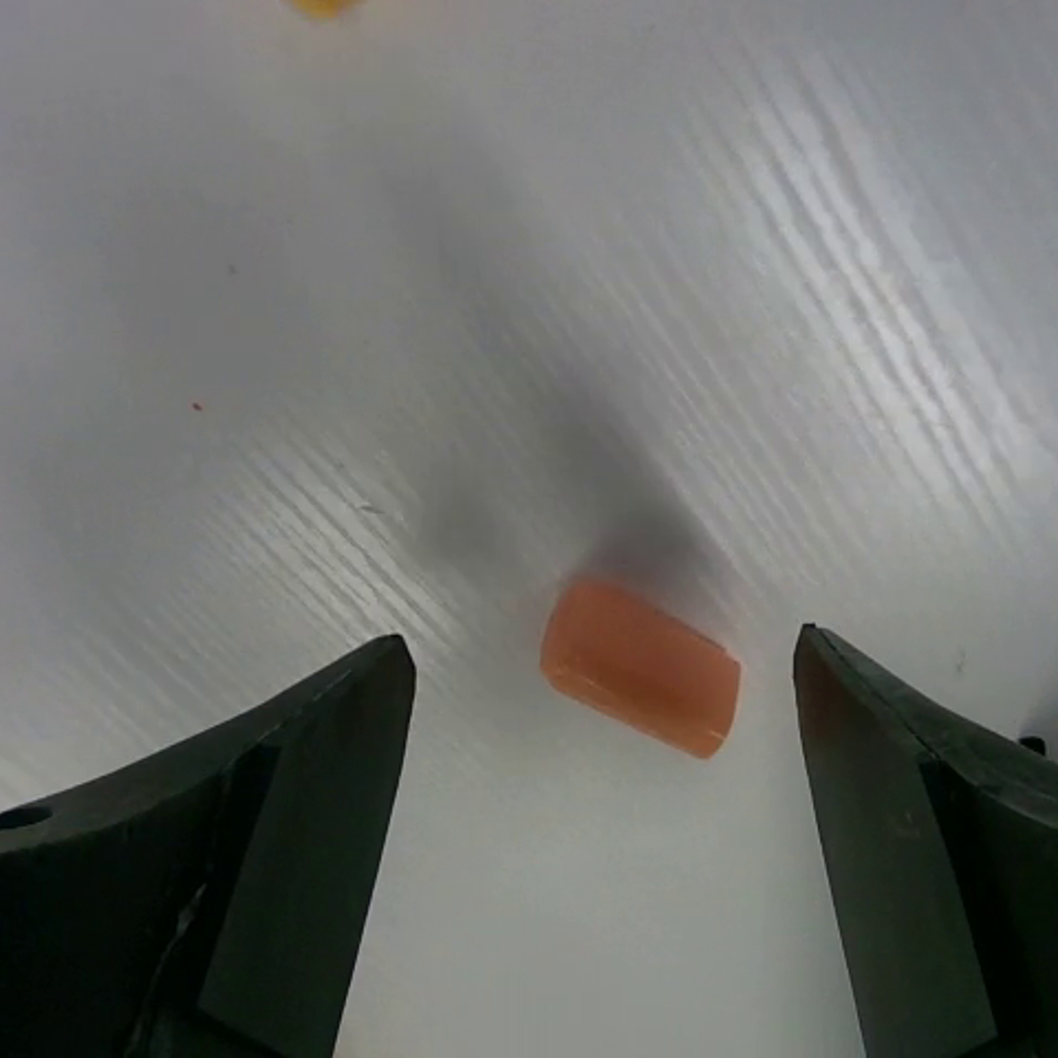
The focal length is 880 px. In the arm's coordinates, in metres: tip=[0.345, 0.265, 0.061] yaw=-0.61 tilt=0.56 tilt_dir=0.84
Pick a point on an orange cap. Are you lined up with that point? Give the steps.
Orange cap: pixel (624, 660)
Where the gripper would land: (595, 574)
Gap right in the image ≈ 0.005 m
Gap up in the image ≈ -0.015 m
Image right, in the arm's axes = (cos(yaw), sin(yaw)) = (cos(-0.61), sin(-0.61)) = (0.820, -0.573)
Image up, in the arm's axes = (-sin(yaw), cos(yaw)) = (0.573, 0.820)
Move = gap right * image right + gap up * image up = 0.005 * (0.820, -0.573) + (-0.015) * (0.573, 0.820) = (-0.004, -0.015) m
New position = tip + move = (0.345, 0.265) + (-0.004, -0.015) = (0.341, 0.250) m
Length of the move = sqrt((-0.004)^2 + (-0.015)^2) = 0.016 m
Lined up (within 0.02 m)? 0.016 < 0.02, so yes
